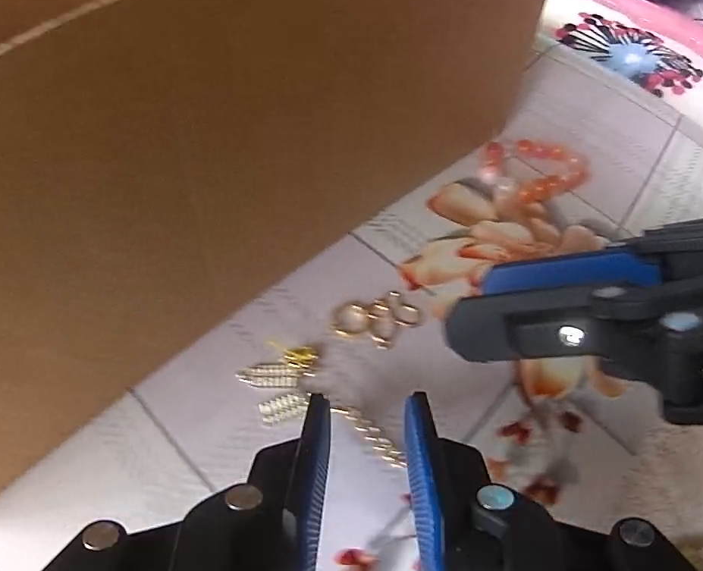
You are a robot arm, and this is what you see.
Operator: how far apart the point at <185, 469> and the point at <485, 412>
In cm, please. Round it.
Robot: ~9 centimetres.
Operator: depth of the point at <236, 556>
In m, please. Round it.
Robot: ~0.07 metres.
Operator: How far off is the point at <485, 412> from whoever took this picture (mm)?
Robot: ~141 millimetres.
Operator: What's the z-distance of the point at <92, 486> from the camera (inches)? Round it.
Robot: ~5 inches.
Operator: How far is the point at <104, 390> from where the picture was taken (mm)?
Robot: ~125 millimetres.
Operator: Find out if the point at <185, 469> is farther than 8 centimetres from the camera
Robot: Yes.
